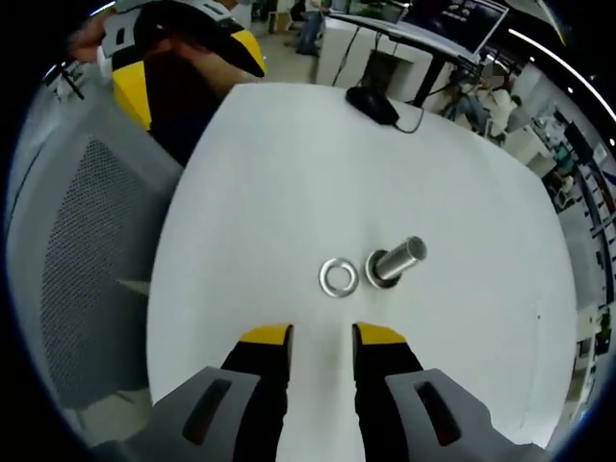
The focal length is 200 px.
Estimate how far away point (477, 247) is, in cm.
21.5
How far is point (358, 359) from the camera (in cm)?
7.9
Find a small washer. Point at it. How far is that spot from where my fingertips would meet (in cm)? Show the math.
Where the fingertips would meet: at (321, 327), depth ≈ 12.5 cm
Small washer: at (337, 293), depth ≈ 17.2 cm
Forward = object depth − fingertip depth = 17.2 − 12.5 = 4.7 cm
Right of the fingertips ≈ 1.5 cm
Down from the fingertips ≈ -1.1 cm
Distance = √(forward² + right² + down²) = √(4.7² + 1.5² + (-1.1)²) = 5.1 cm
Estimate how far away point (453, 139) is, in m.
0.329
